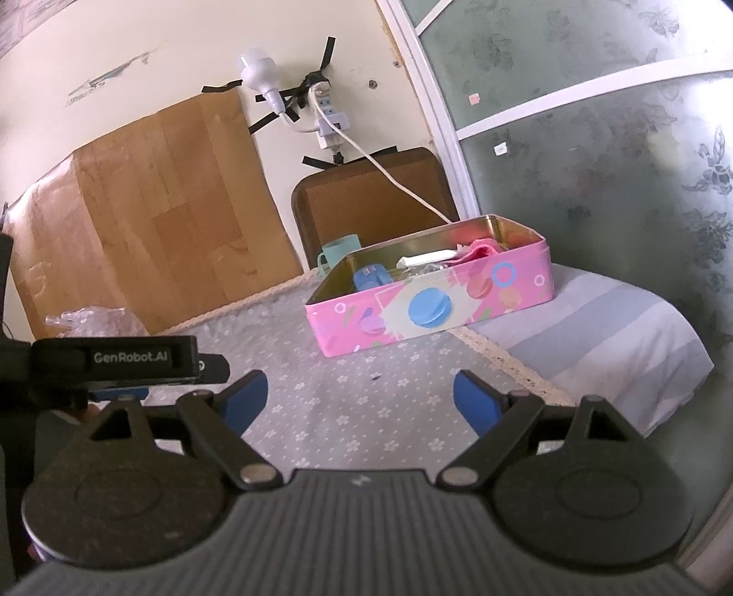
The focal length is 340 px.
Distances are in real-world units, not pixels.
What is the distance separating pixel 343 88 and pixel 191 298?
0.55m

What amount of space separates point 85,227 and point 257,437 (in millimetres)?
652

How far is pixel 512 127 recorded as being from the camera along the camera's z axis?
0.48 m

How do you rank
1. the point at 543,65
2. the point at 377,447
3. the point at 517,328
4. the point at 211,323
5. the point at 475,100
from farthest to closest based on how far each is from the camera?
the point at 211,323 → the point at 475,100 → the point at 543,65 → the point at 517,328 → the point at 377,447

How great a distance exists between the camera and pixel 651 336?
197 millimetres

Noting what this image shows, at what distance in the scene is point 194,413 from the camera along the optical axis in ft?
0.23

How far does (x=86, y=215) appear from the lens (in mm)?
542

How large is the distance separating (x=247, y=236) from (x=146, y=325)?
30.4 cm

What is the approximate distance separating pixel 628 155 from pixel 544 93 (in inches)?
6.27

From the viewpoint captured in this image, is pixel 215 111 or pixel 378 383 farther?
pixel 215 111

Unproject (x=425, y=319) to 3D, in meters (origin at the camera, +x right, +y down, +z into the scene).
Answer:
(0.057, 0.021, 0.321)

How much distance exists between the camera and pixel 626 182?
309 mm

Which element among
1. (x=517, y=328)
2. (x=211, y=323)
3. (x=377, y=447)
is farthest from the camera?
(x=211, y=323)

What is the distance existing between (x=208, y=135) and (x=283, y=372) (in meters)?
0.52

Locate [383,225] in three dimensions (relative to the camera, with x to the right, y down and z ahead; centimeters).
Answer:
(3.4, -14.4, 66.4)

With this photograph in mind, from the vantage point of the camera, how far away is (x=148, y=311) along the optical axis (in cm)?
62.6

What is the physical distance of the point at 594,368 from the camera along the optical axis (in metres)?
0.20

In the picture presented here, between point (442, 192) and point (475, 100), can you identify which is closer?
point (475, 100)

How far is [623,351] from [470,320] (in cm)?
15.0

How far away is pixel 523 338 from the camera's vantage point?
0.900 feet

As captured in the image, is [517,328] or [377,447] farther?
[517,328]

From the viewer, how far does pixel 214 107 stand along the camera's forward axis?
576mm

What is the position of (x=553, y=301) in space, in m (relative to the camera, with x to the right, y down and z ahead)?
(0.192, 0.004, 0.310)
